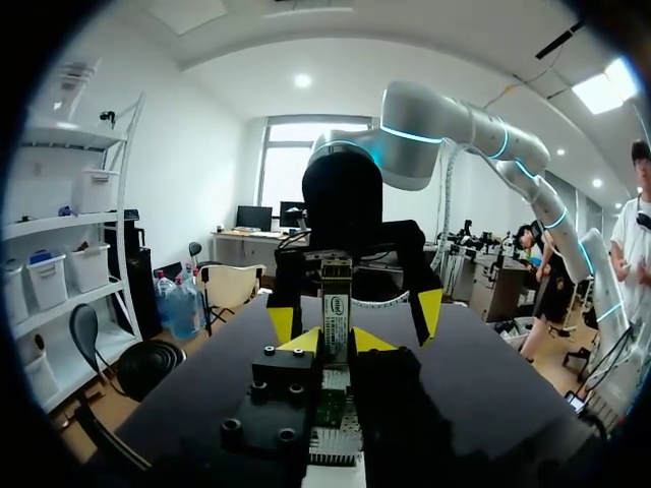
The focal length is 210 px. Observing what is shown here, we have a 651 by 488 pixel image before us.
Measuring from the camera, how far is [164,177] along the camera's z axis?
157.3 cm

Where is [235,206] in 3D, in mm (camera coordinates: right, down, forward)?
(-1563, -653, 3045)

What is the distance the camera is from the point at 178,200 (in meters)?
1.850

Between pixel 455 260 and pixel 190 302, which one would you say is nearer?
pixel 190 302

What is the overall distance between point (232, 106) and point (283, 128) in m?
0.943

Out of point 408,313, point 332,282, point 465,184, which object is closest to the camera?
point 332,282

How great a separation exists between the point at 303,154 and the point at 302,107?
0.750 meters

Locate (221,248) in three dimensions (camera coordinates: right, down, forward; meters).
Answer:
(-1.601, -0.001, 2.700)

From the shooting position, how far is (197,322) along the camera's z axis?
143.0cm

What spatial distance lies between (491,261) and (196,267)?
2851 millimetres

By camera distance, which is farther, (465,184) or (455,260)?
(465,184)

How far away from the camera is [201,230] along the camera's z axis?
7.648 feet

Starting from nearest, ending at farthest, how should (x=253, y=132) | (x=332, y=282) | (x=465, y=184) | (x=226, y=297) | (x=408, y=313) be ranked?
(x=332, y=282)
(x=408, y=313)
(x=226, y=297)
(x=465, y=184)
(x=253, y=132)

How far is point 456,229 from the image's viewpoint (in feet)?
8.960

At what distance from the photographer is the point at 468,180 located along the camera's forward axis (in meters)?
2.622

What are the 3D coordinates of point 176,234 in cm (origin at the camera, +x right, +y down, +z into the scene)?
(-175.8, -15.8, 188.8)

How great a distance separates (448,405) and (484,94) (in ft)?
8.688

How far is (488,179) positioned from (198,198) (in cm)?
404.8

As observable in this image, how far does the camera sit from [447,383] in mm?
278

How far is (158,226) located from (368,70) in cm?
265.0

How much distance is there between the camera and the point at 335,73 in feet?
5.615

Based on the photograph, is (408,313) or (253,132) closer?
(408,313)

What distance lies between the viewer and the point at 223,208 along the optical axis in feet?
8.961
